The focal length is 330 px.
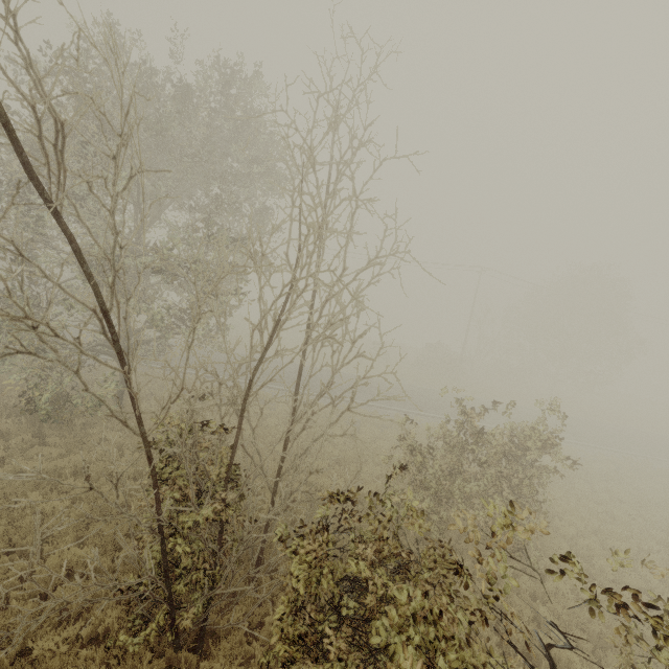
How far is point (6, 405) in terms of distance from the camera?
12609mm

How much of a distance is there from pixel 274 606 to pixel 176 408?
1056 cm

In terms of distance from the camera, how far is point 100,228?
1073 cm

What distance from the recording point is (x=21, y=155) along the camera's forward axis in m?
2.51

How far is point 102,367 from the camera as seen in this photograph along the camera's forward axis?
18.0 m

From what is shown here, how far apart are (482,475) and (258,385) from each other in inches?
572

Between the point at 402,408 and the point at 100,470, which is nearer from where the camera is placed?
the point at 100,470

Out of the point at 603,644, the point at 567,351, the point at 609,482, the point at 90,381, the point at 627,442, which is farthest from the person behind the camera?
the point at 567,351

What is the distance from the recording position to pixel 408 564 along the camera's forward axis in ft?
15.0

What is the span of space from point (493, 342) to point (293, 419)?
3433cm

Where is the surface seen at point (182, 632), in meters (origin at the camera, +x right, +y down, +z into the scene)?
(-2.93, 5.76, 6.45)

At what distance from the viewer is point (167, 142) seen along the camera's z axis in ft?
42.9

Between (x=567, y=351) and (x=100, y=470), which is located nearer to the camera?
(x=100, y=470)

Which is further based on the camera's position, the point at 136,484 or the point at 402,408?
the point at 402,408

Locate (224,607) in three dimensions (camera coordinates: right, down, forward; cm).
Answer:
(-237, 587, 718)

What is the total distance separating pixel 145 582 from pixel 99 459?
698 cm

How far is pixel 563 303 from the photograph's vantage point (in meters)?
34.7

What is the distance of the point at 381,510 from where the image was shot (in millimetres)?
10594

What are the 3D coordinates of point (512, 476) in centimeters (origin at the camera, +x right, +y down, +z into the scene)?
(525, 417, 985)

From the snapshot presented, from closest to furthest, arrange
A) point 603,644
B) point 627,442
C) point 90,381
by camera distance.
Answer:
point 603,644
point 90,381
point 627,442

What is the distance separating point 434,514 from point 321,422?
8327mm

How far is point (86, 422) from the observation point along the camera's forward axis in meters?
13.0
